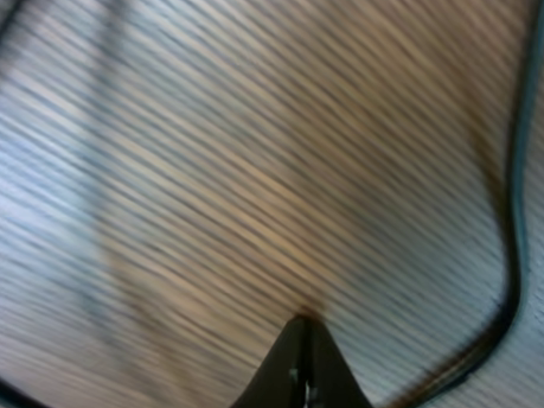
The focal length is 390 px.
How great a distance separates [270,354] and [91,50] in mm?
68

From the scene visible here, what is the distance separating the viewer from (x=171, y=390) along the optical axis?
11.0 centimetres

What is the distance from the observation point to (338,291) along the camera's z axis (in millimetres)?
93

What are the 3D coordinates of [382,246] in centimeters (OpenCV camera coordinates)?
(2.6, 1.0, 8.8)

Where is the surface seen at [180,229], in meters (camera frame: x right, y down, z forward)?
(-0.021, 0.006, 0.090)

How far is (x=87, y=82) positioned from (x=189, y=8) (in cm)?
2.5

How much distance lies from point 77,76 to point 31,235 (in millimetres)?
39

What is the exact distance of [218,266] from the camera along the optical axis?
0.093m

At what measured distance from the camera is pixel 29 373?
0.111 meters

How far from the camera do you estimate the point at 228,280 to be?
0.095 meters

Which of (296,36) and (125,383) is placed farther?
(125,383)

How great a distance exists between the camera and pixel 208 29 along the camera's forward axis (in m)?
0.074

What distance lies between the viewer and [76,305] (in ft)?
0.332

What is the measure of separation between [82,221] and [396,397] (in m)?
0.094

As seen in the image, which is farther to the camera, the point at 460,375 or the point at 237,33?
the point at 460,375

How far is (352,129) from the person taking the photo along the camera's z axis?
0.256 ft

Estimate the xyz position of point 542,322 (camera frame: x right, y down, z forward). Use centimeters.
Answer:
(7.0, 3.1, 9.2)

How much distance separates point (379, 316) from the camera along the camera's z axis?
95 millimetres

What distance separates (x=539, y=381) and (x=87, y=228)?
12.5cm

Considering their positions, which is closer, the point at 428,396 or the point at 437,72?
the point at 437,72
